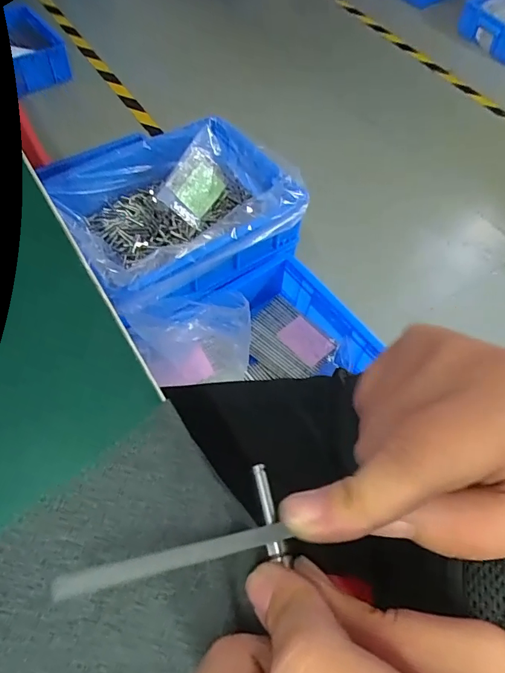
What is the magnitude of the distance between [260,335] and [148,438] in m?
0.716

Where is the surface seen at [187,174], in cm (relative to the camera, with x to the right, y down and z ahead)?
(-11.7, -29.0, 83.2)

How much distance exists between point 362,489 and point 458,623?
39 mm

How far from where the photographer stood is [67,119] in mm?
1275

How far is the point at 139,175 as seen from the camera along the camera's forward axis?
0.850 meters

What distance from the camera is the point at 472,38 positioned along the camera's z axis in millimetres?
1592

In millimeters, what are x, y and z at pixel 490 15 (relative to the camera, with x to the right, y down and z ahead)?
(803, -1082, 1561)

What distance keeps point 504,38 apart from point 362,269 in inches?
36.07

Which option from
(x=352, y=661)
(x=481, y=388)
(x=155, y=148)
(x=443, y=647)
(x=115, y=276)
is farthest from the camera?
(x=155, y=148)

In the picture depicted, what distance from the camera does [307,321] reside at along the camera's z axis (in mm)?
882

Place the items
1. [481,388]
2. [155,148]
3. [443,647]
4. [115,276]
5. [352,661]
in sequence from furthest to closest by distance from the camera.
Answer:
1. [155,148]
2. [115,276]
3. [481,388]
4. [443,647]
5. [352,661]

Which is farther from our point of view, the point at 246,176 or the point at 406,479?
the point at 246,176

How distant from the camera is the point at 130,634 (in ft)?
0.419

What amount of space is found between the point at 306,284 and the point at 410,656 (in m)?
0.773

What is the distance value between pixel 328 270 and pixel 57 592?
1537 millimetres

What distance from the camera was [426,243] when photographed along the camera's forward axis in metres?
1.344

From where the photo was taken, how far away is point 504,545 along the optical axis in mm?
139

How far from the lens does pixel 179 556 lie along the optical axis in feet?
0.406

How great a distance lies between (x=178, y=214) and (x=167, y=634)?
770 millimetres

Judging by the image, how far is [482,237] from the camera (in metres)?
1.289

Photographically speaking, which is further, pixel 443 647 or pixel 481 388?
pixel 481 388

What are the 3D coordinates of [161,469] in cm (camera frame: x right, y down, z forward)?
(-2.9, 4.3, 14.9)

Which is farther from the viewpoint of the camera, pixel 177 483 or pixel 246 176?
pixel 246 176
